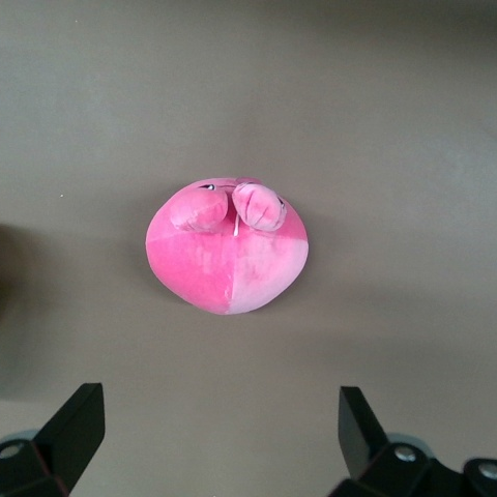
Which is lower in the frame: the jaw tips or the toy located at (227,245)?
the jaw tips
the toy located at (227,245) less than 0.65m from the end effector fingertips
yes
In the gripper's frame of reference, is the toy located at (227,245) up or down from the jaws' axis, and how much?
up 0.034m
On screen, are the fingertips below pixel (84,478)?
no
